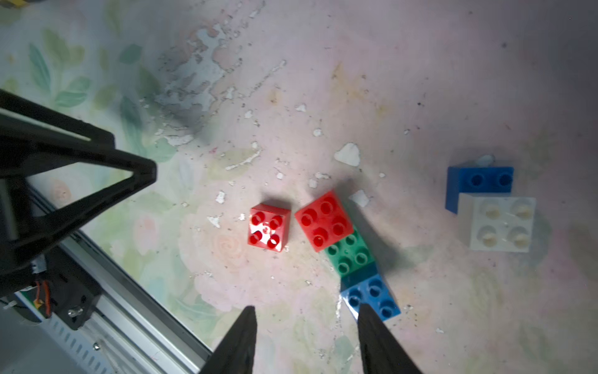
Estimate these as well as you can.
<question>How broad is the red square studded plastic brick at (x=325, y=222)? Roughly is fine. Answer in a sentence.</question>
<answer>A gripper closing on the red square studded plastic brick at (x=325, y=222) needs an opening of about 3 cm.</answer>
<question>How long would a straight line from the blue brick at (x=466, y=179) to the red square studded plastic brick at (x=325, y=222) be? Roughly is fine. Answer in a sentence.</question>
<answer>Taking depth into account, the blue brick at (x=466, y=179) and the red square studded plastic brick at (x=325, y=222) are 10 cm apart.</answer>
